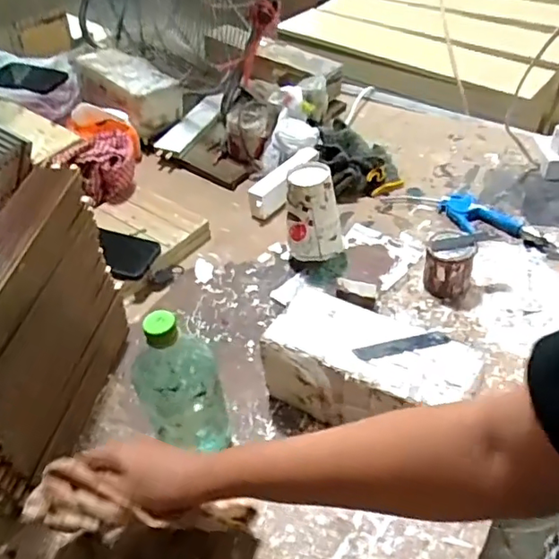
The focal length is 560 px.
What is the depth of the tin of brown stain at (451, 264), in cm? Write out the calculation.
Opposite edges: (450, 230), (450, 301)
Actual span ~ 10.0 cm
Apparent span = 301 - 230 = 71 px
Distance from the camera = focal length * actual span / apparent span = 560 * 10.0 / 71 = 78.9 cm
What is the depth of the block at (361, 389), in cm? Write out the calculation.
Opposite edges: (270, 324), (467, 397)
Actual span ~ 23.4 cm
Apparent span = sqrt((467 - 270)**2 + (397 - 324)**2) = 210 px
Distance from the camera = focal length * actual span / apparent span = 560 * 23.4 / 210 = 62.4 cm
